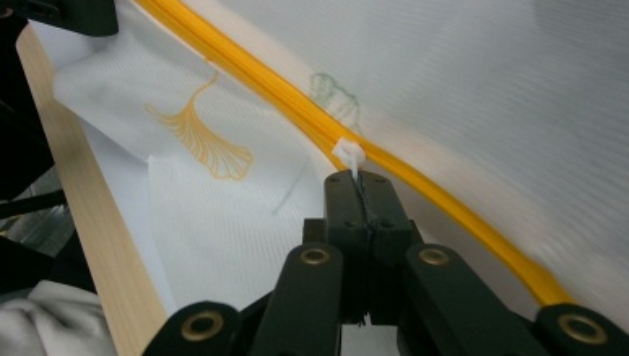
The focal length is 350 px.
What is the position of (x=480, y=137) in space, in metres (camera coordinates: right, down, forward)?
(0.057, -0.014, 0.119)

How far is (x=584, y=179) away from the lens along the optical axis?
100 millimetres

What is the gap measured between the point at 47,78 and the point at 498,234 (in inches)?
14.17

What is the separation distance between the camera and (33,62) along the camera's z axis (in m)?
0.327

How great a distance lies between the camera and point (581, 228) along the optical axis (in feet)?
0.325

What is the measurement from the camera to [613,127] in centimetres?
10.1

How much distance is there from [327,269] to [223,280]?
88mm

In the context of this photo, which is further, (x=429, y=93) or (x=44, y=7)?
(x=44, y=7)

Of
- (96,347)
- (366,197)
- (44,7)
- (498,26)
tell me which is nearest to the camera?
(366,197)

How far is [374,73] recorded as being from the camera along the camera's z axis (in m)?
0.143

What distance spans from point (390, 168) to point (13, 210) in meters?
1.357

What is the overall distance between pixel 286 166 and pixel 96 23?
116 mm

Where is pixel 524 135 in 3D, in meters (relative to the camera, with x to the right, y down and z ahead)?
(0.068, -0.014, 0.112)

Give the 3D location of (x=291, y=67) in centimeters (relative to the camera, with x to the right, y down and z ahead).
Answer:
(-1.0, -5.1, 16.3)

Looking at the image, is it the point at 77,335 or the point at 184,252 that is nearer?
the point at 184,252

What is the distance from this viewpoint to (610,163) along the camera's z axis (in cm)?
9.8

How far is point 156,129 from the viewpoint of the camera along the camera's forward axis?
189 mm

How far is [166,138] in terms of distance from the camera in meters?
0.185

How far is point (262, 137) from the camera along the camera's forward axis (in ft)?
0.524

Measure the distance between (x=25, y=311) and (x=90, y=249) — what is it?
100mm

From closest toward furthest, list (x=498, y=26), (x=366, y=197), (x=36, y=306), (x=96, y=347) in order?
(x=366, y=197)
(x=498, y=26)
(x=96, y=347)
(x=36, y=306)

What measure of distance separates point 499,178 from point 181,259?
5.31 inches

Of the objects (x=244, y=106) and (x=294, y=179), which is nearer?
(x=294, y=179)
